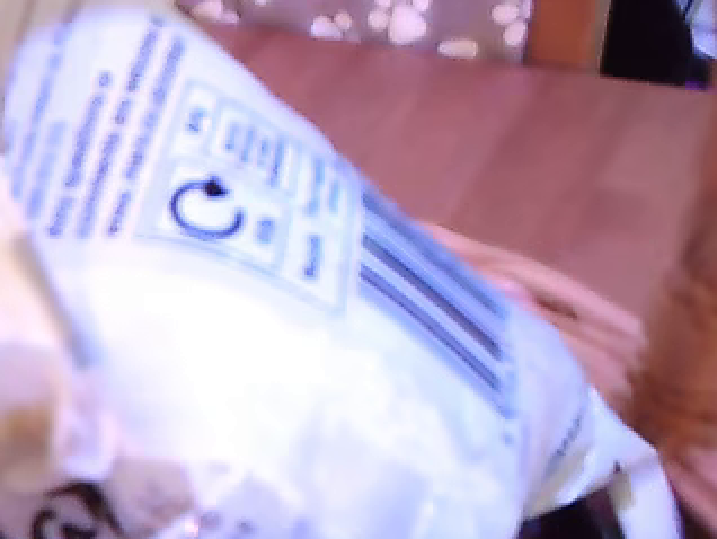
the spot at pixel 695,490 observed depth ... 16.5 centimetres.
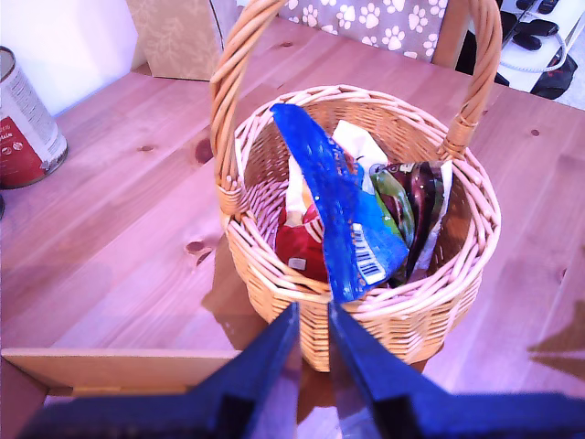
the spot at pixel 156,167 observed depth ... 48.4 centimetres.
